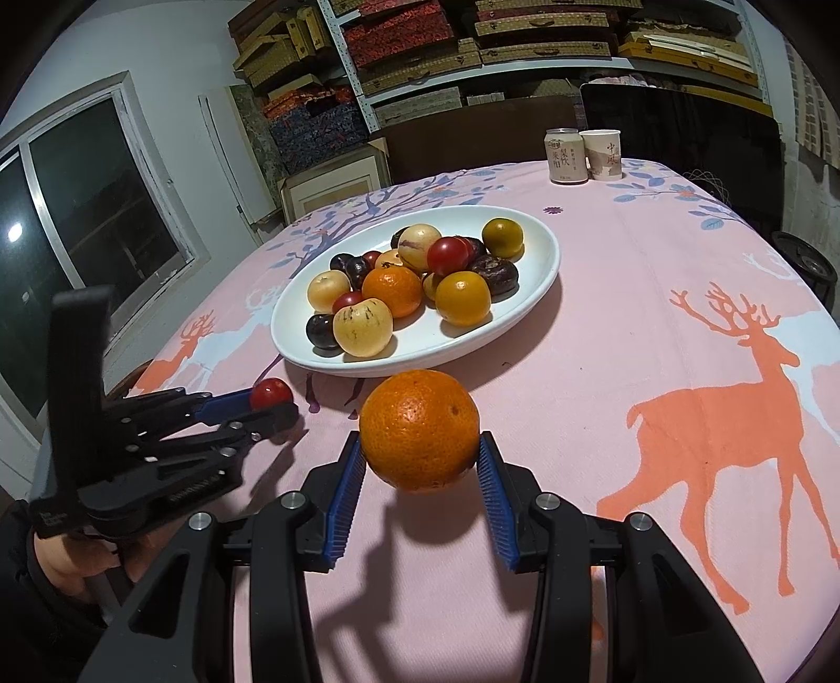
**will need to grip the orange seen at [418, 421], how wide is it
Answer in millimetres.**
42 millimetres

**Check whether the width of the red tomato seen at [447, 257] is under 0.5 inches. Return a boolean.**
False

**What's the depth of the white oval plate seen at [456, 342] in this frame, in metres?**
0.174 metres

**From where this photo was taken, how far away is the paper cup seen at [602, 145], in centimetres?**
36.3 centimetres

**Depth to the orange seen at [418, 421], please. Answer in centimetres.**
10.4 centimetres

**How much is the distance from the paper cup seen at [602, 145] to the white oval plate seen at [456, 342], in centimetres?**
45.5 centimetres

